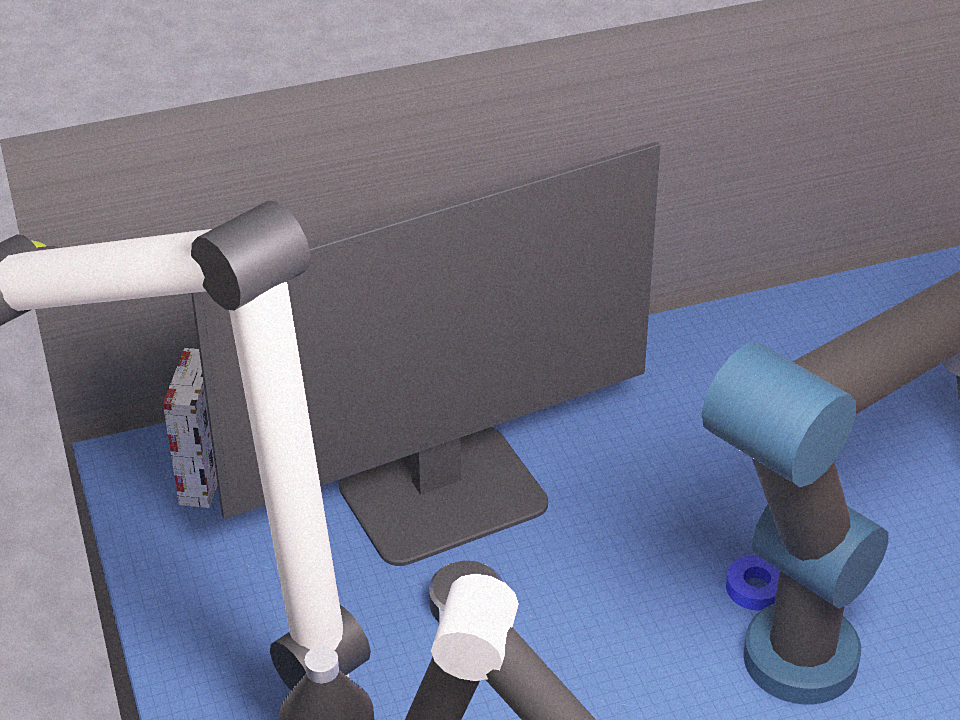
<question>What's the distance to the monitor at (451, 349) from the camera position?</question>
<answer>approximately 2.13 m</answer>
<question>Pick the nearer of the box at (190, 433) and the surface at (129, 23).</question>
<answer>the box at (190, 433)</answer>
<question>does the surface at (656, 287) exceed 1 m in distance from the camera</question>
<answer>yes</answer>
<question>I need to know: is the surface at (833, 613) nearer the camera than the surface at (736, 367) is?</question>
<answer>no</answer>
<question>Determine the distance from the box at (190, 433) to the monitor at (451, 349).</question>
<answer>approximately 0.33 m</answer>
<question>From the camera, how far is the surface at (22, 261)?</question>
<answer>approximately 1.74 m</answer>
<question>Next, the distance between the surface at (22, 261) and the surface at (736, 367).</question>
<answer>approximately 0.67 m</answer>
